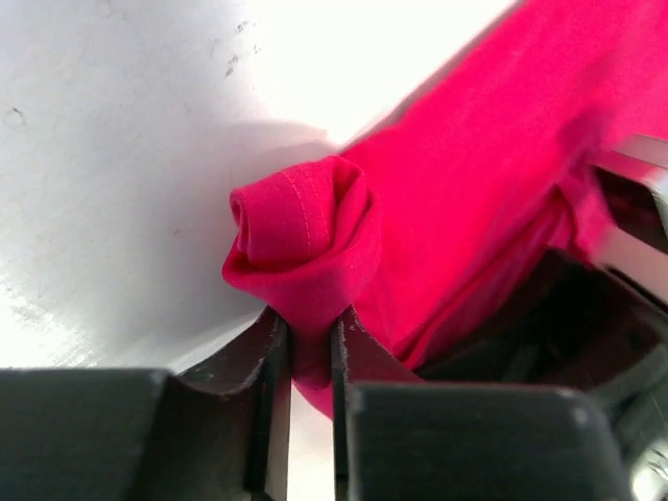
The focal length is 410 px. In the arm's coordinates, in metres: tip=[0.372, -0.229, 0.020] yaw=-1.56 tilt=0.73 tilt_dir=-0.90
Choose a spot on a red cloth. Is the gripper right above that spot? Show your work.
Red cloth: pixel (415, 227)
Going straight down, the gripper lands at: (307, 293)
Gap right in the image ~ 0.052 m
Gap up in the image ~ 0.016 m
Image right, in the arm's axes = (cos(yaw), sin(yaw)) = (cos(-1.56), sin(-1.56)) = (0.011, -1.000)
Image up, in the arm's axes = (-sin(yaw), cos(yaw)) = (1.000, 0.011)
Move = gap right * image right + gap up * image up = 0.052 * (0.011, -1.000) + 0.016 * (1.000, 0.011) = (0.017, -0.052) m
New position = tip + move = (0.372, -0.229) + (0.017, -0.052) = (0.389, -0.281) m
Length of the move = sqrt(0.017**2 + (-0.052)**2) = 0.055 m
Lined up (within 0.02 m)? 0.055 >= 0.02, so no
